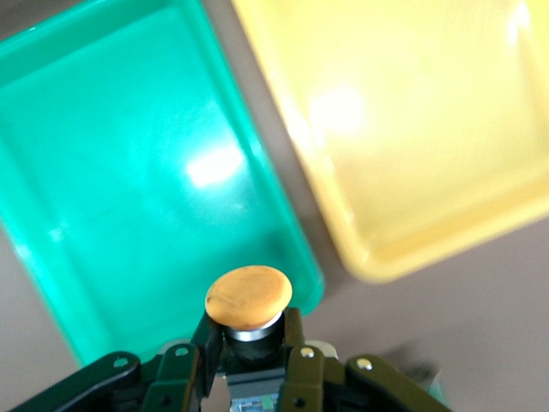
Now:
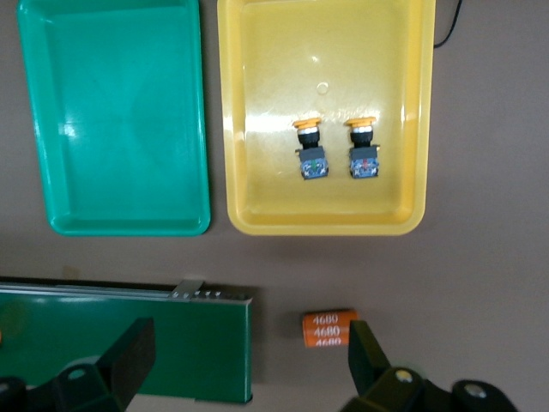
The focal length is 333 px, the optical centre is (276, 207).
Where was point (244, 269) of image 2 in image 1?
[389, 326]
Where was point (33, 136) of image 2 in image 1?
[24, 268]
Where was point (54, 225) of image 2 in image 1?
hidden
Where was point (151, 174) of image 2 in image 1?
[210, 252]
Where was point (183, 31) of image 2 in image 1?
[182, 38]
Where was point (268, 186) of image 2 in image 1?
[380, 201]
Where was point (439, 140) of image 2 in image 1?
out of view
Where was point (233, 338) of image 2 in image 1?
out of view
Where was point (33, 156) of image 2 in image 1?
[33, 297]
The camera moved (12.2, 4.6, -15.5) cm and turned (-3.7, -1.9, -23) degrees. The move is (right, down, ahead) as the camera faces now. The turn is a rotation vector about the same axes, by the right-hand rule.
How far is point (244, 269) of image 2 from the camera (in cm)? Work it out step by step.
Match in image 1: (389, 326)
Lens distortion: small
Corrected for the turn = (389, 326) rotated by (3.7, 1.9, 23) degrees = (348, 340)
Shift in x = 348 - 244 = 104 px
Pixels from centre = 348 - 276 = 72 px
Depth = (focal length · move right - pixels from centre · move ahead) / shift = (333 · 12.2 - 72 · (-15.5)) / 104 = (4062.6 - (-1116)) / 104 = 5178.6 / 104 = 49.8 cm
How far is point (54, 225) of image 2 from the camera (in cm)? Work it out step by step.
Match in image 1: hidden, so can't triangulate
Depth by eye ≈ 49.5 cm
